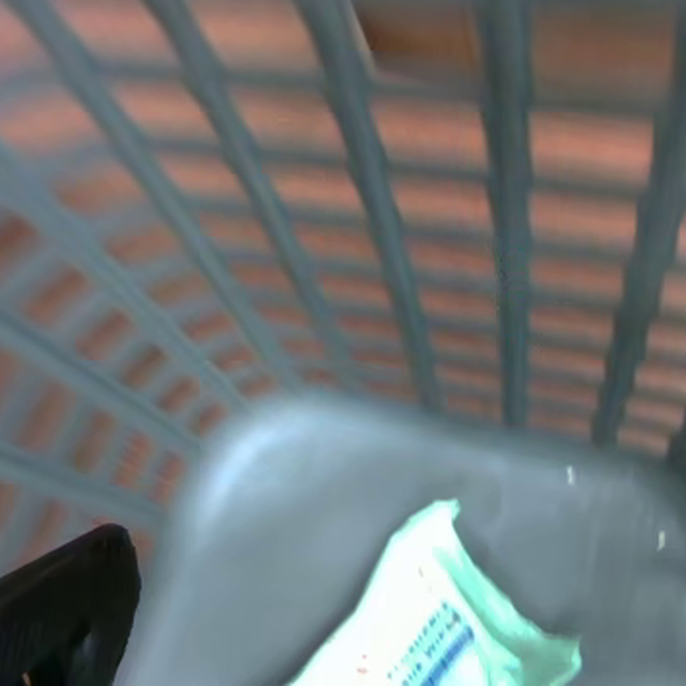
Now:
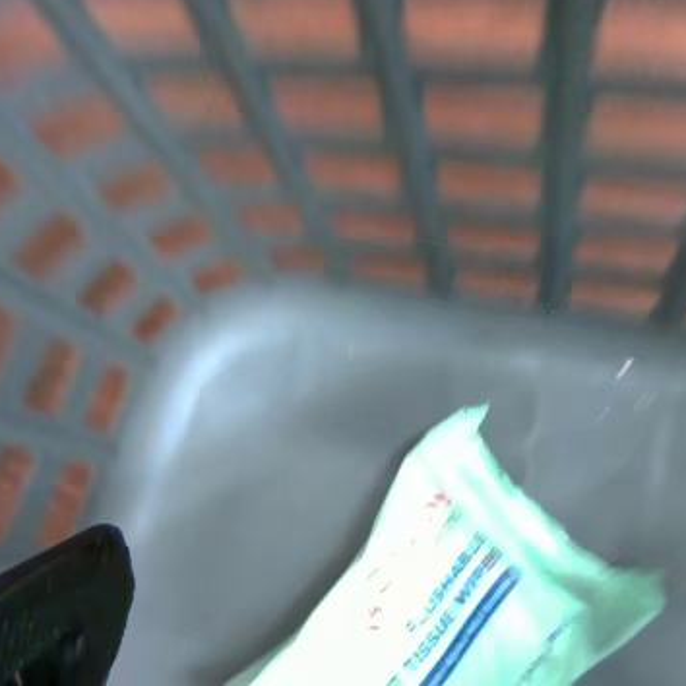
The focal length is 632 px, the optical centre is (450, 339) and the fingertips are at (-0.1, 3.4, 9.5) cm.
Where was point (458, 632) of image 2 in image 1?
[425, 678]
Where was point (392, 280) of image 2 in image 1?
[392, 394]
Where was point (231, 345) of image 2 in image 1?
[263, 439]
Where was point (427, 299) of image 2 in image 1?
[419, 411]
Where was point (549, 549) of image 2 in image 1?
[499, 616]
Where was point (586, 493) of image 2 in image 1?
[533, 572]
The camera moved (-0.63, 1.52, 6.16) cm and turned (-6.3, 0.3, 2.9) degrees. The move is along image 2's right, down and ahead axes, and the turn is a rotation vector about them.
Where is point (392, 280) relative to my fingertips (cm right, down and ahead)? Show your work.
Match in image 1: (392, 394)
Lens distortion: small
Corrected for the turn = (392, 394) rotated by (6.3, -0.3, -2.9) degrees = (390, 327)
Shift in y = 327 - 280 = 47 px
Pixels from centre = 327 - 339 = -12 px
Depth = (focal length * move down - pixels from centre * move ahead) / shift = (632 * 1.52 - (-12) * 6.16) / 47 = (960.64 - (-73.92)) / 47 = 1034.56 / 47 = 22.0 cm
Right of the camera = (x - centre x) * depth / focal length = (392 - 450) * 22.0 / 632 = -2.0 cm
Down from the camera = (y - centre y) * depth / focal length = (280 - 339) * 22.0 / 632 = -2.1 cm
From the fingertips = (right, down, depth) - fingertips = (-2.0, -2.1, 22.0) - (-0.1, 3.4, 9.5) = (-1.9, -5.5, 12.5) cm
Between the fingers? no
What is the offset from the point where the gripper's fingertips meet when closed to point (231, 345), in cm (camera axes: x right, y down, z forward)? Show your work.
Match in image 1: (263, 439)
Lens distortion: small
Corrected for the turn = (263, 439) rotated by (6.3, -0.3, -2.9) degrees = (265, 378)
Shift in x = 265 - 231 = 34 px
Pixels from centre = 265 - 450 = -185 px
Depth = (focal length * move right - pixels from centre * move ahead) / shift = (632 * (-0.63) - (-185) * 6.16) / 34 = (-398.16 - (-1139.6)) / 34 = 741.44 / 34 = 21.8 cm
Right of the camera = (x - centre x) * depth / focal length = (231 - 450) * 21.8 / 632 = -7.6 cm
Down from the camera = (y - centre y) * depth / focal length = (345 - 339) * 21.8 / 632 = 0.2 cm
From the fingertips = (right, down, depth) - fingertips = (-7.6, 0.2, 21.8) - (-0.1, 3.4, 9.5) = (-7.5, -3.2, 12.3) cm
Between the fingers? no
